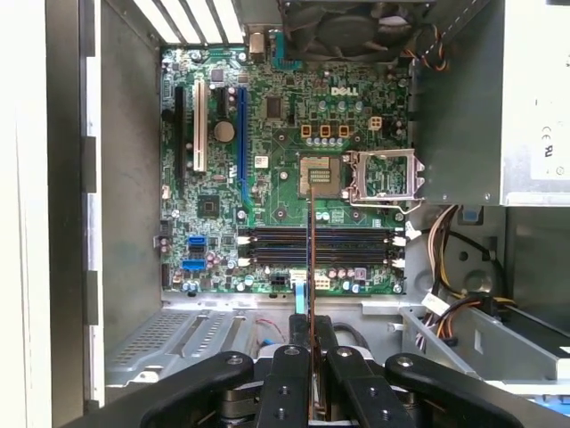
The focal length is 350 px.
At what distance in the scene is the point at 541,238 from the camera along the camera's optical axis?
310mm

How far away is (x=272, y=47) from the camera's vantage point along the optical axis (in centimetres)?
33.6

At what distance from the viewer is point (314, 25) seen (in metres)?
0.237

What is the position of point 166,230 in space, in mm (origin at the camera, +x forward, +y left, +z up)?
(345, 116, -12)

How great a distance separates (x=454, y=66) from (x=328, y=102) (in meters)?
0.118

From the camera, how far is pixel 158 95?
34.5 centimetres

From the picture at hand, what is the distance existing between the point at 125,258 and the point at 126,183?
6.1cm

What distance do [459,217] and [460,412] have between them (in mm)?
305

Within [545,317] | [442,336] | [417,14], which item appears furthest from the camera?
[442,336]

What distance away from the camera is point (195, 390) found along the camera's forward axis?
94 millimetres

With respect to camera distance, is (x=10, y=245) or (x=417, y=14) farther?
(x=10, y=245)

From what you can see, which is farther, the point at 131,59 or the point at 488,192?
the point at 131,59

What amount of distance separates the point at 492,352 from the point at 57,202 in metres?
0.327

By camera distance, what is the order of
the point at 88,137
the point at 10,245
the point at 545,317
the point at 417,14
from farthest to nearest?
the point at 10,245 → the point at 545,317 → the point at 417,14 → the point at 88,137

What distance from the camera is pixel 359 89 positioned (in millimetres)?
346

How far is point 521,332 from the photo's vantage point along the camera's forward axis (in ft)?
0.840

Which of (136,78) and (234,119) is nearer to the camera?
(136,78)

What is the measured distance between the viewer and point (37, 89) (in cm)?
35.8

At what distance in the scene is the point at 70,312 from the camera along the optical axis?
0.199 metres

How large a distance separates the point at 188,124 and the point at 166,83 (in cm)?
4.6

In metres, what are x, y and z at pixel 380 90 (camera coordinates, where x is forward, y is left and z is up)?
(0.346, -0.094, 0.125)

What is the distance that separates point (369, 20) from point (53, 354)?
283 mm

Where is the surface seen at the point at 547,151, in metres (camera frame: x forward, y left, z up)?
(0.206, -0.155, 0.039)
